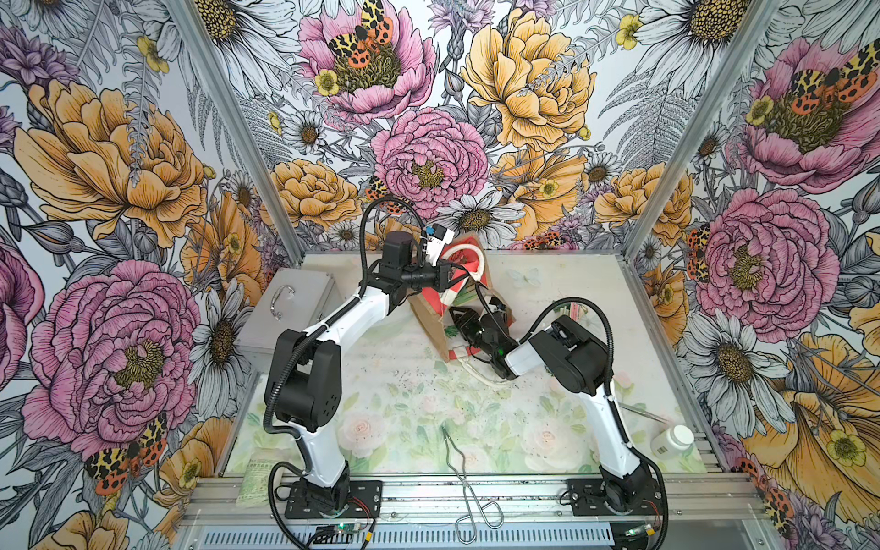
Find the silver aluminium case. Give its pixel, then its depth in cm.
(310, 296), 91.4 cm
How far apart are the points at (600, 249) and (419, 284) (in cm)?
81.8
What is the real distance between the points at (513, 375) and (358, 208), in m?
0.717
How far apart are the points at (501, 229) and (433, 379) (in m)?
0.562
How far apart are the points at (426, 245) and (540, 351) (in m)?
0.331
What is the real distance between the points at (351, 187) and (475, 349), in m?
0.618
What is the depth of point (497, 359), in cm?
86.2
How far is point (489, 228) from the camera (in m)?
1.194
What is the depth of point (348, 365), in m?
0.956
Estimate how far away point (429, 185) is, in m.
1.066
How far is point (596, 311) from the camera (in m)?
0.617
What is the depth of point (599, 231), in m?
1.224
